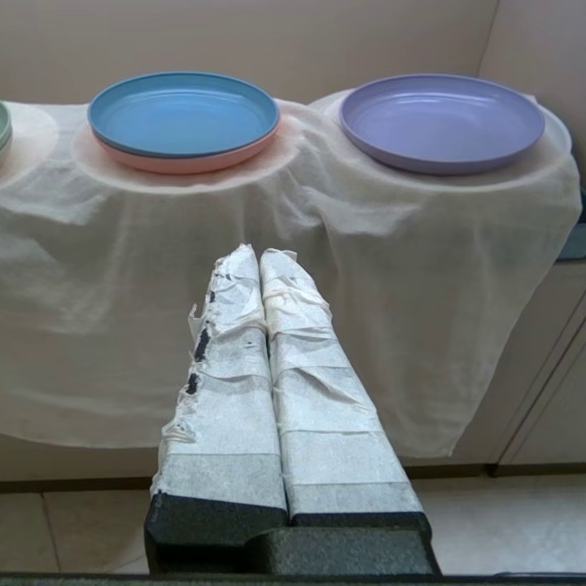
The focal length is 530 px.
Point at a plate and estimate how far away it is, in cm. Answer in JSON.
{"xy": [441, 120], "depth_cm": 55.4}
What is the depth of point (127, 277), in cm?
46.8
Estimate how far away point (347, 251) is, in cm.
47.6
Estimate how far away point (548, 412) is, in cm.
64.4
